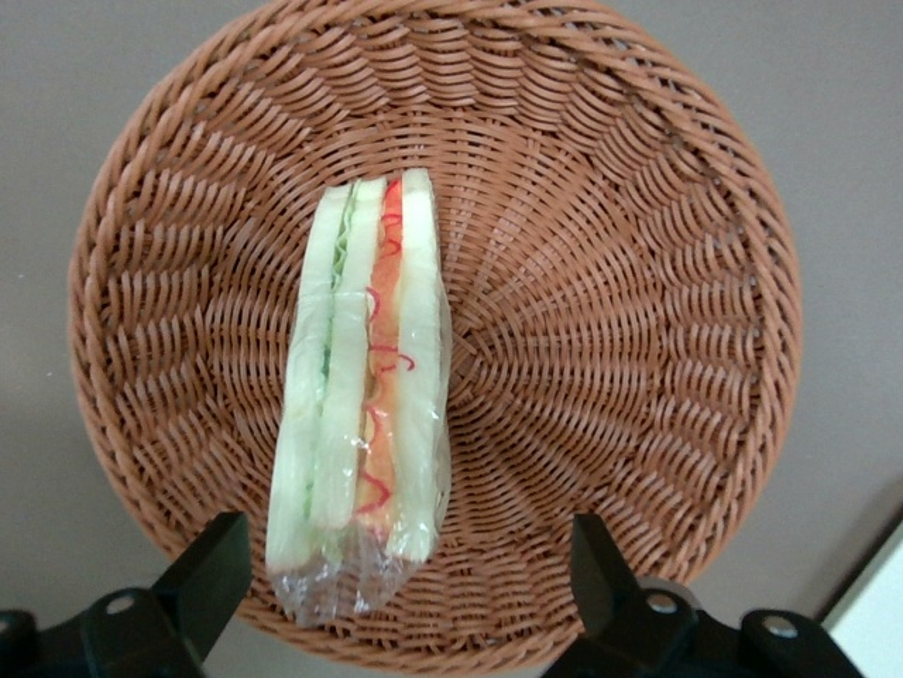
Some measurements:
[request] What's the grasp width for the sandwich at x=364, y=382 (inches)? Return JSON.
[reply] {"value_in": 2.1}
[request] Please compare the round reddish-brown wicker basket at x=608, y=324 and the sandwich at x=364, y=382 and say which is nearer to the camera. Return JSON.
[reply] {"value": "sandwich"}
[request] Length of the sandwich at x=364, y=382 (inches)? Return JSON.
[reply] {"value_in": 6.2}
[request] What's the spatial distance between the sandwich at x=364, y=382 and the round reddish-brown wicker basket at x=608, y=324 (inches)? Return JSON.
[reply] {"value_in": 5.1}
